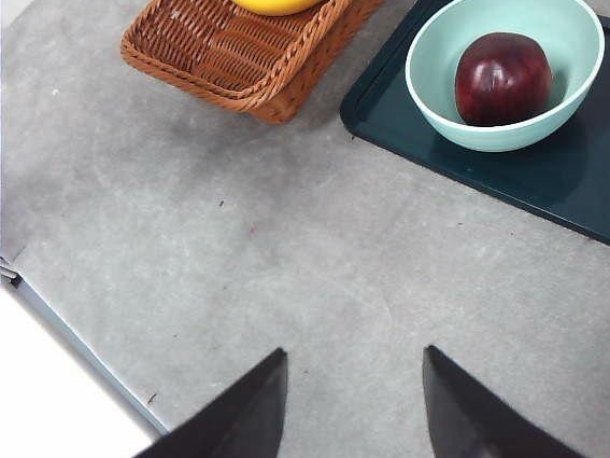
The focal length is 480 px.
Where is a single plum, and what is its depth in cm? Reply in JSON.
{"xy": [502, 78], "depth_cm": 30.4}
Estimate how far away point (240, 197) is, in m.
0.401
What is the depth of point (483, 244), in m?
0.321
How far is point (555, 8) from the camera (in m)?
0.322
